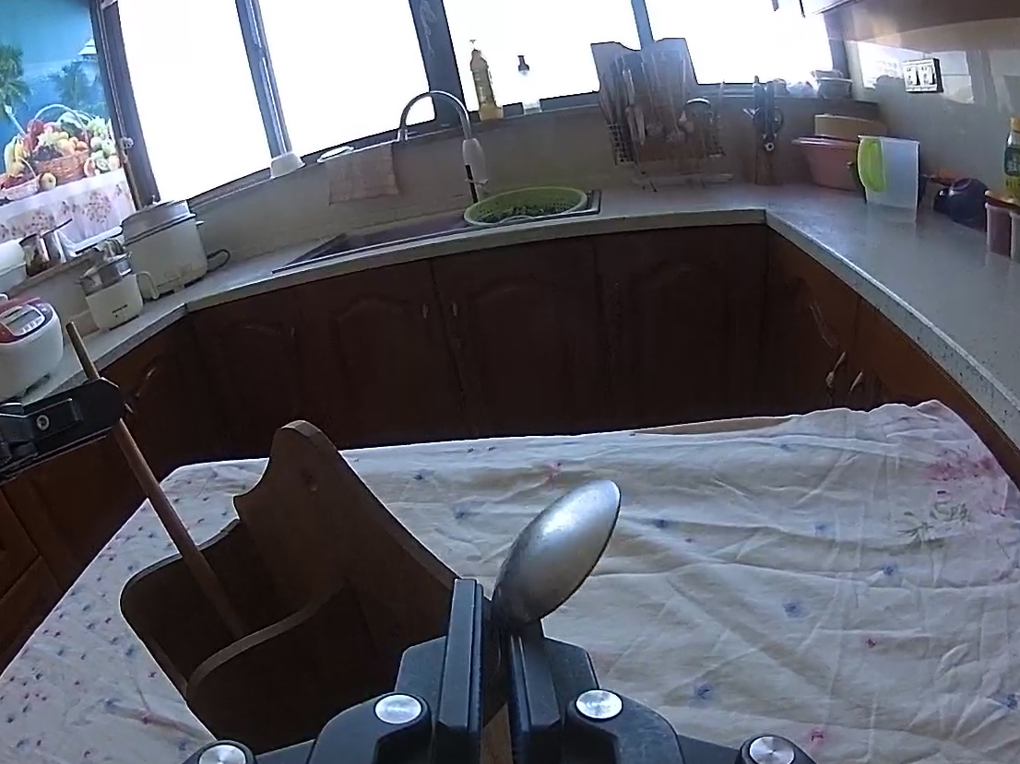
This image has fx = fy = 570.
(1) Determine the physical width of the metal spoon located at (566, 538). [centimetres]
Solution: 1.5 cm
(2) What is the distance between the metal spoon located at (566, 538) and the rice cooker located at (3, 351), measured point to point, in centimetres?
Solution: 129.4 cm
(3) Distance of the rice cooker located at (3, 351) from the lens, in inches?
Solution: 34.3 in
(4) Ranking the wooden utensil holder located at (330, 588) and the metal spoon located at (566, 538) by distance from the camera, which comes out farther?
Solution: The wooden utensil holder
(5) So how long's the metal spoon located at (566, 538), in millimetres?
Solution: 36 mm
